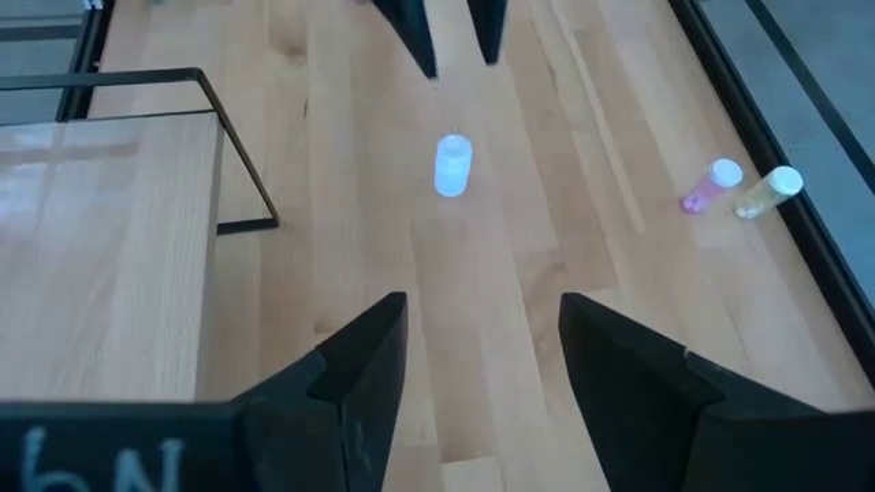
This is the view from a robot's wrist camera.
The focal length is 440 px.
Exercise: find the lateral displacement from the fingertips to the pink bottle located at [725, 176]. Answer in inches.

Right 10.0 inches.

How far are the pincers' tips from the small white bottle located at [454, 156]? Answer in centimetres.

30.2 centimetres.

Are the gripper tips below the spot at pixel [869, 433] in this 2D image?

No.

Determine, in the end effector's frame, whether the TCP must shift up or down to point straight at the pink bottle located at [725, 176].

Down.

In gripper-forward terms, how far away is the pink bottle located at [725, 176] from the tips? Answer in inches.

11.7 inches.

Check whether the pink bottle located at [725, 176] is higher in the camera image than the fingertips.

Yes.

